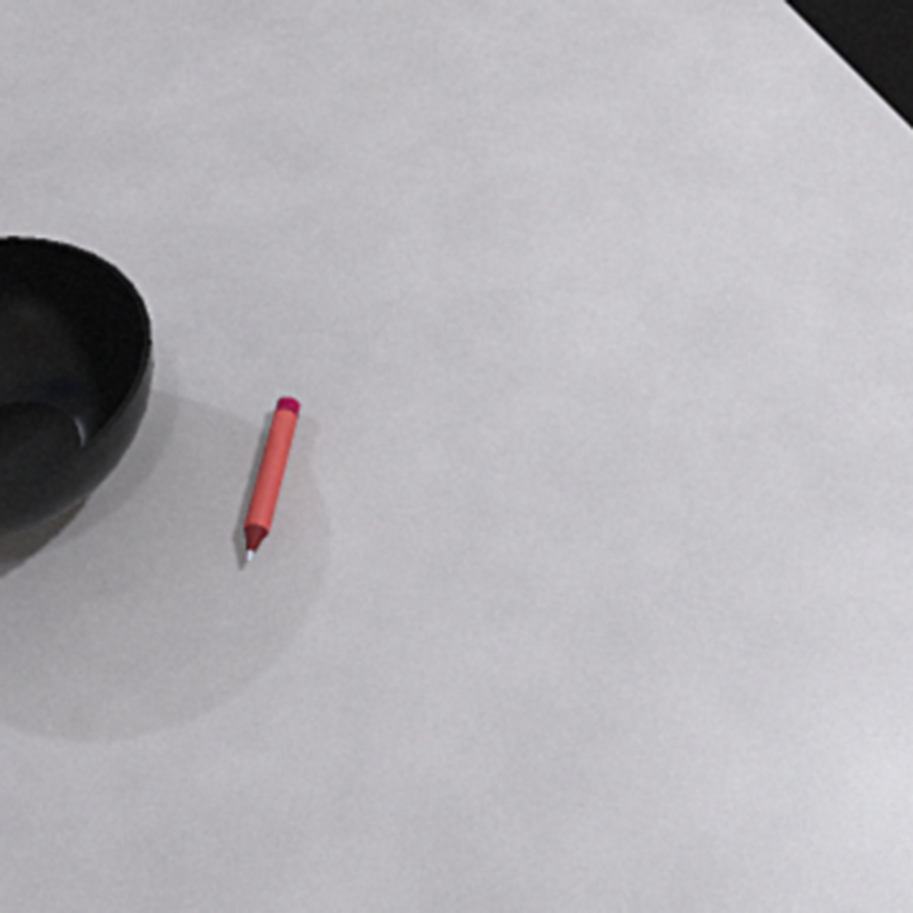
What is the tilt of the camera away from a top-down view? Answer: 38 degrees
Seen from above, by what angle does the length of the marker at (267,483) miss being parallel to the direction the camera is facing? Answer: 9 degrees
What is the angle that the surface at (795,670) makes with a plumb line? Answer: 90 degrees
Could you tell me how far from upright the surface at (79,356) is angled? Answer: 43 degrees
